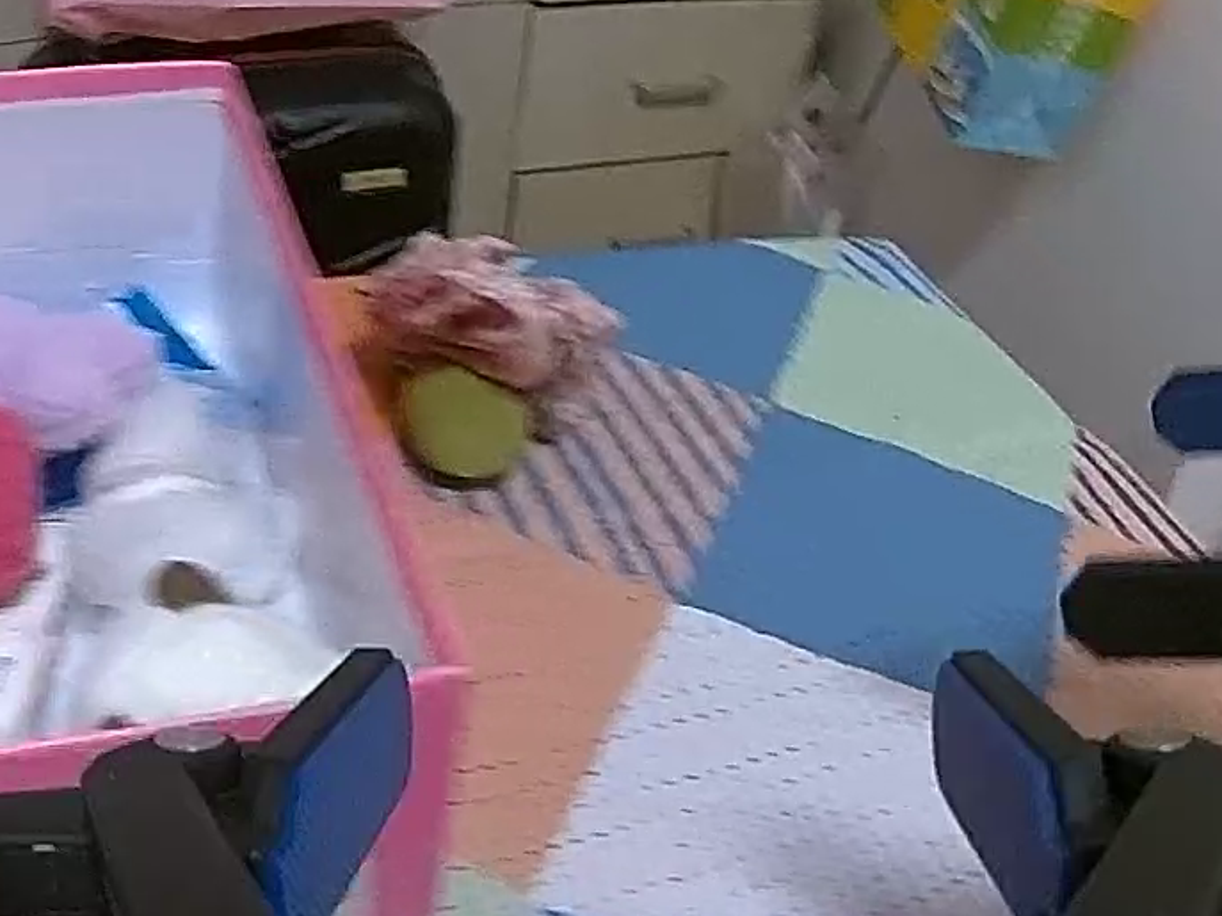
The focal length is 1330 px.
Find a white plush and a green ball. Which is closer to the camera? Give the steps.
White plush: pixel (191, 639), depth ≈ 25.7 cm
Green ball: pixel (465, 422), depth ≈ 43.1 cm
Compare the depths: 25.7 < 43.1
Closer: white plush
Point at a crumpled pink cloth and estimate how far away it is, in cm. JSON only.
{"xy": [484, 321], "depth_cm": 41.3}
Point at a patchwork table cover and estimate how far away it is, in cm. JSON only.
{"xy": [822, 514], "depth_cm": 46.5}
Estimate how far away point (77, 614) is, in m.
0.341
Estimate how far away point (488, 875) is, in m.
0.322
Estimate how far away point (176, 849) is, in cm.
8.4
